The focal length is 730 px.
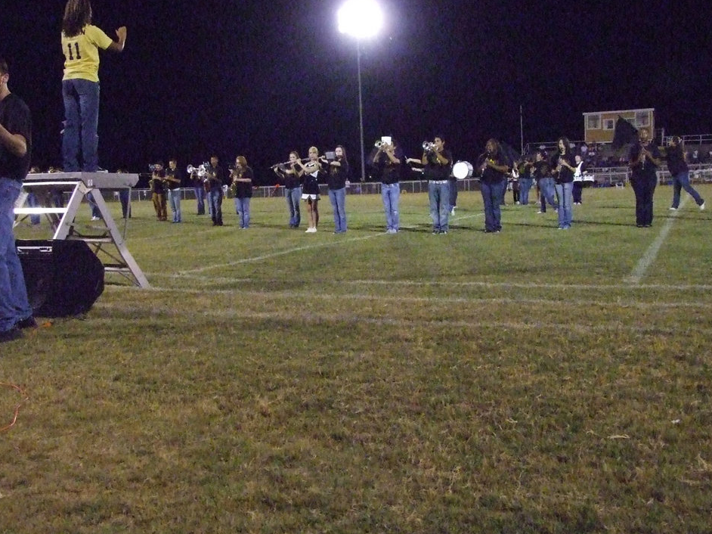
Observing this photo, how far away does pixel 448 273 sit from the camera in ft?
30.5

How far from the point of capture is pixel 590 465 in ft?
10.5

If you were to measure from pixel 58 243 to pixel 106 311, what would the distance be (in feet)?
2.98

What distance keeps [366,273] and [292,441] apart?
19.7 ft

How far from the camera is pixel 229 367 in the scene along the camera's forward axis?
4.89 m

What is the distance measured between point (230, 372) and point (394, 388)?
3.71ft

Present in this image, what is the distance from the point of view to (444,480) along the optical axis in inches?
122

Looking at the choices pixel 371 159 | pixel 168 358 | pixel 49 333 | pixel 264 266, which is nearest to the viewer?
pixel 168 358

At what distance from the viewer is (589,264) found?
9651mm

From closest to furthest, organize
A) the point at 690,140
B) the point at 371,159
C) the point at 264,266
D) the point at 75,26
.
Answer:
the point at 75,26 < the point at 264,266 < the point at 371,159 < the point at 690,140

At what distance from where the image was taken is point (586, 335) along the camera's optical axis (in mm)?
5511

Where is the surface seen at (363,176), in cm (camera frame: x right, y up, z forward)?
(57, 650, 5201)

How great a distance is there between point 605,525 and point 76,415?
278 centimetres

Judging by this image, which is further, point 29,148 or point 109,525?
point 29,148

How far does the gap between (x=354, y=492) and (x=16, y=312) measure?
4034mm

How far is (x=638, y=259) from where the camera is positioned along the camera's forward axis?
33.1ft

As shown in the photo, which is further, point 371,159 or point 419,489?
point 371,159

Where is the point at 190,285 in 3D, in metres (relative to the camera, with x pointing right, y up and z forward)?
(-2.00, -0.22, 8.80)

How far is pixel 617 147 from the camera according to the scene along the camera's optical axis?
2679 inches

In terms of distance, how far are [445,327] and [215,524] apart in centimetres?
346

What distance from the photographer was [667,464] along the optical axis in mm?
3200

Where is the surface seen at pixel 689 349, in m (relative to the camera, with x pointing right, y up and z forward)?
(2.29, -0.57, 5.01)

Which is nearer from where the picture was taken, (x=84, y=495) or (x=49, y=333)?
(x=84, y=495)
